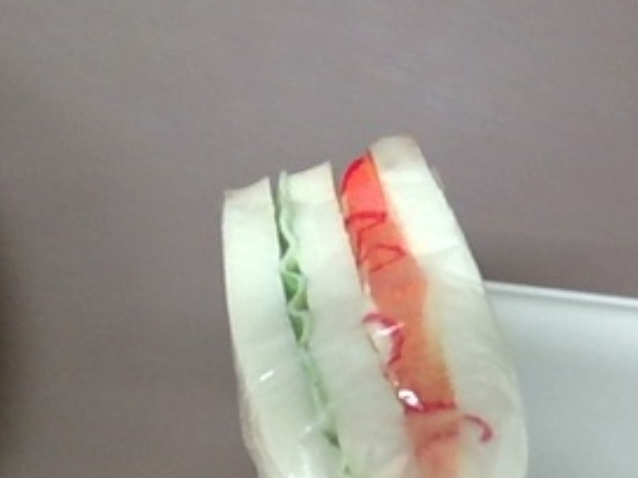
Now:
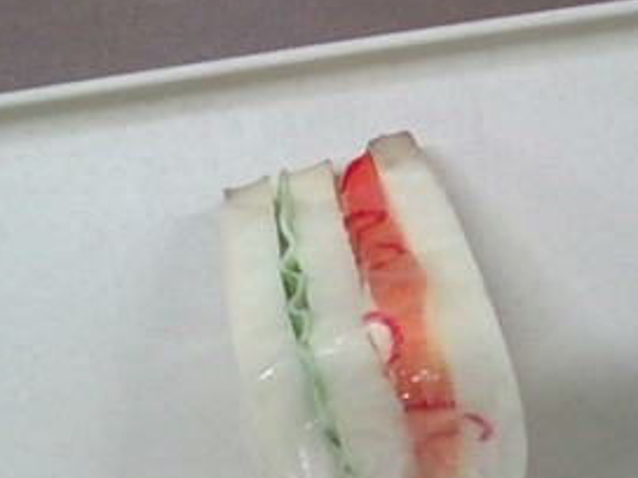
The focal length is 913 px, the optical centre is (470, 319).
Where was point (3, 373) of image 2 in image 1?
[577, 439]
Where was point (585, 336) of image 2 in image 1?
out of view
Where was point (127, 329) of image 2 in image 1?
out of view
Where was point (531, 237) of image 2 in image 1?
out of view
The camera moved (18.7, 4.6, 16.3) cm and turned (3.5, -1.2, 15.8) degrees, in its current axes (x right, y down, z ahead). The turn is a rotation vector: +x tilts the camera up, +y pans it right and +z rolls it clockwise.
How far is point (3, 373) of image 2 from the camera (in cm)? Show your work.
In image 1: (577, 439)
Lens distortion: small
With the camera's turn undone = (577, 439) rotated by (-3.5, 1.2, -15.8) degrees = (634, 459)
Shift in x = 634 − 3 = 631 px
Pixels from centre = 634 − 470 = 164 px
Depth = (focal length × move right − pixels from centre × move ahead) ÷ shift = (913 × 18.7 − 164 × 16.3) ÷ 631 = (17073.1 − 2673.2) ÷ 631 = 14399.9 ÷ 631 = 22.8 cm
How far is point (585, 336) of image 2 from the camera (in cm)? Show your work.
In image 1: out of view, so can't triangulate
Estimated depth ≈ 23.0 cm
